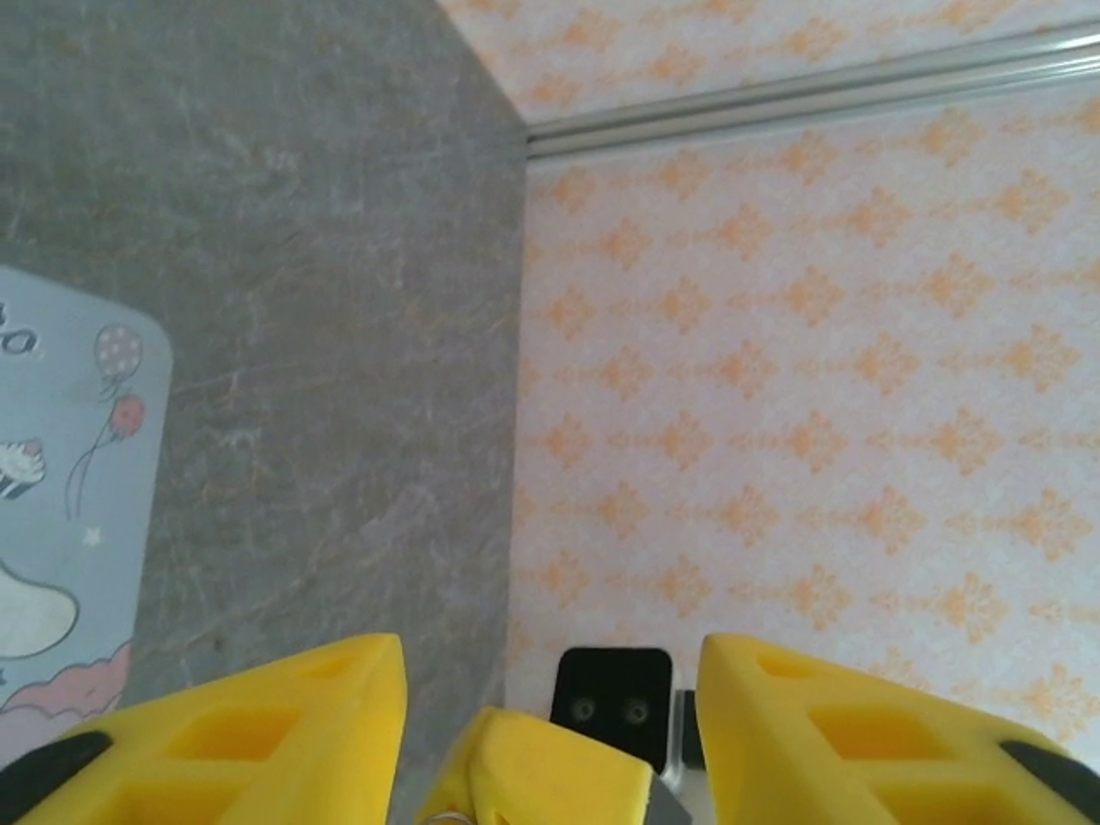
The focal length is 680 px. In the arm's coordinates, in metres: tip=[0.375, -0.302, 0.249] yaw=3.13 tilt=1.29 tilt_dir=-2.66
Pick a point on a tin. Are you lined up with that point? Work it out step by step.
Tin: at (67, 516)
Spot straight below the gripper: left of the image
Offset right in the image ≈ 0.046 m
Offset up in the image ≈ 0.011 m
Image right, in the arm's axes = (cos(yaw), sin(yaw)) = (cos(3.13), sin(3.13)) = (-1.000, 0.012)
Image up, in the arm's axes = (-sin(yaw), cos(yaw)) = (-0.012, -1.000)
Move = offset right × image right + offset up × image up = 0.046 × (-1.000, 0.012) + 0.011 × (-0.012, -1.000) = (-0.046, -0.010) m
Target = tip + move = (0.375, -0.302) + (-0.046, -0.010) = (0.329, -0.312) m
Length of the move = √((-0.046)² + (-0.010)²) = 0.047 m
Lined up (within 0.02 m)? 0.047 ≥ 0.02, so no
